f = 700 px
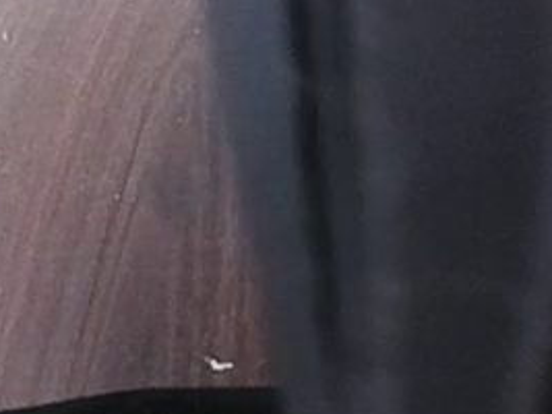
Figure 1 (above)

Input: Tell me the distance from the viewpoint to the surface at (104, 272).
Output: 0.220 m
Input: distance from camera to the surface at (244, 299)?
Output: 0.201 m
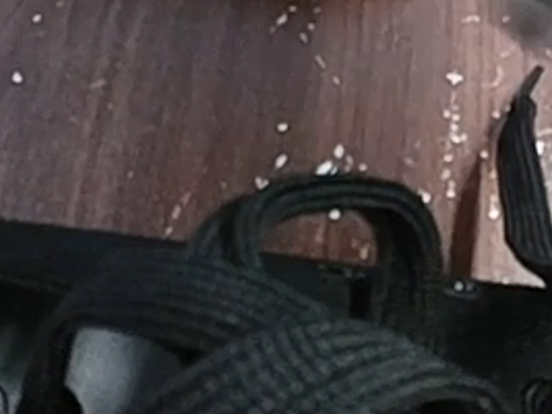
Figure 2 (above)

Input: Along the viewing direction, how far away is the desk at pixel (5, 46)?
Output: 0.190 m
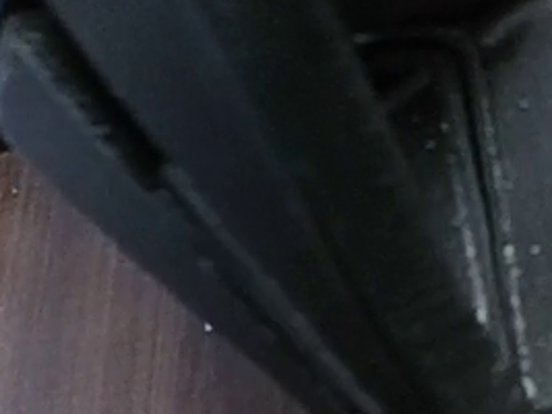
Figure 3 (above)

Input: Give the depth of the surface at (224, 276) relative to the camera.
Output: 0.064 m
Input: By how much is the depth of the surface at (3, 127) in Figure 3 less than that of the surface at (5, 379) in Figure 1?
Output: 0.130 m
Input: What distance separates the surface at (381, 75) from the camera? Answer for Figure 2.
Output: 0.179 m
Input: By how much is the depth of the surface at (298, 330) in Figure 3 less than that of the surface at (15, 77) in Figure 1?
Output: 0.234 m
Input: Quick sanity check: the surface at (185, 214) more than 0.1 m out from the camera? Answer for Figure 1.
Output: yes
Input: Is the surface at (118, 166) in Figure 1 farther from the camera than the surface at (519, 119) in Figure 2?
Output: yes
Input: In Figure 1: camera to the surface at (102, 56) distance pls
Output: 0.285 m
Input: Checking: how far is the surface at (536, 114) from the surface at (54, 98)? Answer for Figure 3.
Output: 0.050 m
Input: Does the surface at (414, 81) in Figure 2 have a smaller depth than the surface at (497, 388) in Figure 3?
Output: no
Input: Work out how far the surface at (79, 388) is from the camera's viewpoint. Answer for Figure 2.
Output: 0.087 m
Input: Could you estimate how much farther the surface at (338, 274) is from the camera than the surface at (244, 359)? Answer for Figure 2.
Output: 0.046 m
